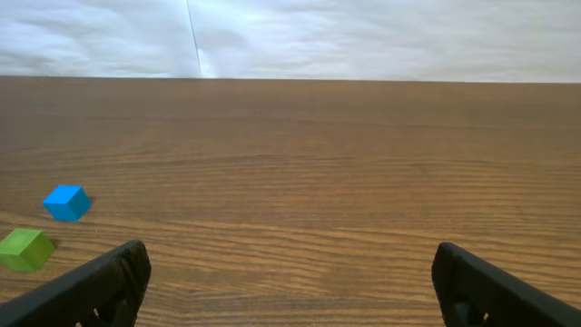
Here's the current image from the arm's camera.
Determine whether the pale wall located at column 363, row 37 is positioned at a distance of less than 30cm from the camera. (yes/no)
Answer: no
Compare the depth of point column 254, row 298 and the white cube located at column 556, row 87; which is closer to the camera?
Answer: not visible
